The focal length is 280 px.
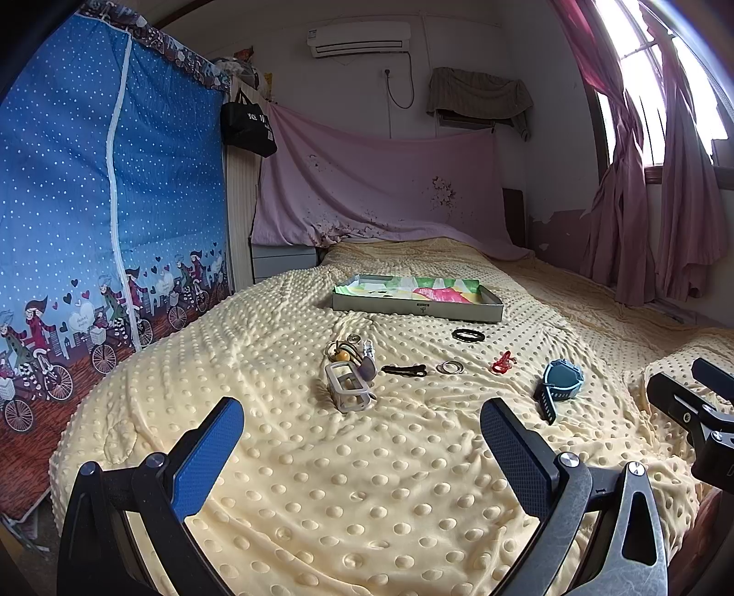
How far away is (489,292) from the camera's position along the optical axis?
645 mm

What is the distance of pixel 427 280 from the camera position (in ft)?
2.508

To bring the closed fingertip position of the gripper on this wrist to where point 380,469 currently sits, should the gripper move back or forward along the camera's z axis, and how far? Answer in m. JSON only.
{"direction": "forward", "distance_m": 0.071}

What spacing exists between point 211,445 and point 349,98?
2.363 meters

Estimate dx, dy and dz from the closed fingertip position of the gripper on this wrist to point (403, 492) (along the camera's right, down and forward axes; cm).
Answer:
(3.0, 9.1, 4.6)

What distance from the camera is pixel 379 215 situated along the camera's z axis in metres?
1.716

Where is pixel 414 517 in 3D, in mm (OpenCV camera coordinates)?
(36, 136, 157)

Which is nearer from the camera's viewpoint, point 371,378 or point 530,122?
point 371,378

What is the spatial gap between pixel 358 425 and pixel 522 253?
1751mm

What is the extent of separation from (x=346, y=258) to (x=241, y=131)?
2.929ft

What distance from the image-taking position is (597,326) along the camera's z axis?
0.611 meters

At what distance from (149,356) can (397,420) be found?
33.7 centimetres

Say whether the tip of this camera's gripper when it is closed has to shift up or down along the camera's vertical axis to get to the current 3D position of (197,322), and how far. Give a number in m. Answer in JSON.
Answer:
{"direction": "up", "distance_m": 0.030}

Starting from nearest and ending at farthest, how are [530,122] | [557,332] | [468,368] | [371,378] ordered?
[371,378]
[468,368]
[557,332]
[530,122]

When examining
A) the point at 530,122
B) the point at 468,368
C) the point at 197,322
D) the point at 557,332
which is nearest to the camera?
the point at 468,368

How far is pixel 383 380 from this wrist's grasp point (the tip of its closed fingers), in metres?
0.223

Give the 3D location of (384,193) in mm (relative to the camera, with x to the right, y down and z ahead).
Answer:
(153, -876, 1817)

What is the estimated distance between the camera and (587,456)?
0.157 metres

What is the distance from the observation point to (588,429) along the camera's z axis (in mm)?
199

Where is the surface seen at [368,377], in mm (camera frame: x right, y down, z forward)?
(6, 63, 304)

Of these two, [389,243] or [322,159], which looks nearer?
[389,243]

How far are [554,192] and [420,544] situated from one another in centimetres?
200.3

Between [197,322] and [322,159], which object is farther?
[322,159]

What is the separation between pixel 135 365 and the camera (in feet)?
0.908

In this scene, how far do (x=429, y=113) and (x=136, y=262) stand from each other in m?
2.076

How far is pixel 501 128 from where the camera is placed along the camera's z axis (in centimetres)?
162.2

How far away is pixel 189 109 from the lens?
80.7cm
